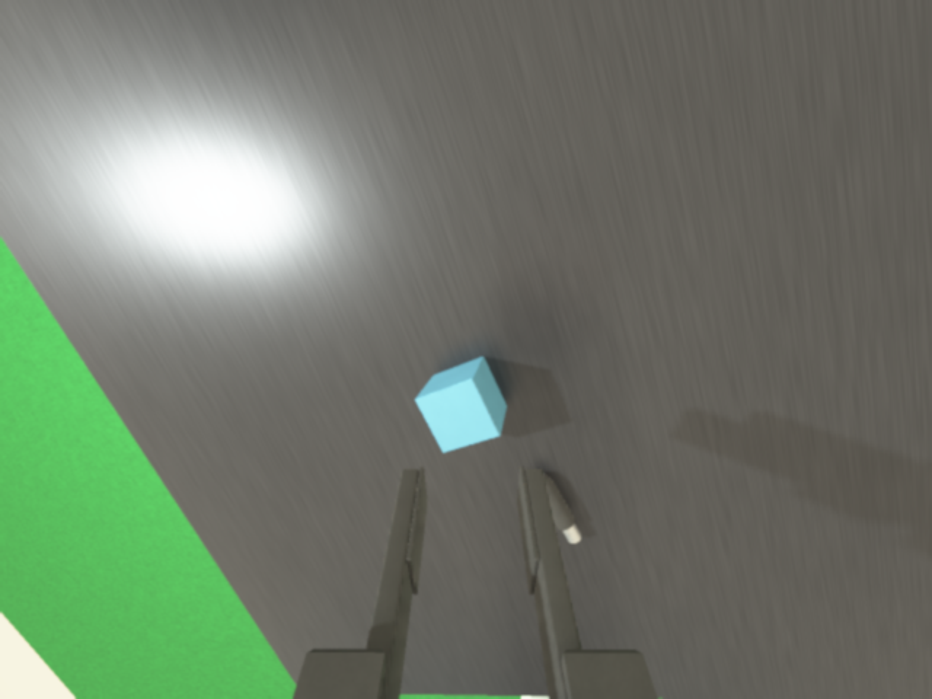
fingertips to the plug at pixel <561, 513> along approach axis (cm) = 5.4
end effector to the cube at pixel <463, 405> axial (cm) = 6.0
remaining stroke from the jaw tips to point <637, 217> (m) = 0.098
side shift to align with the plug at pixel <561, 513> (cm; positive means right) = 5.6
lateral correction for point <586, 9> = right
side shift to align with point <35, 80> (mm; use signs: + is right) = -261
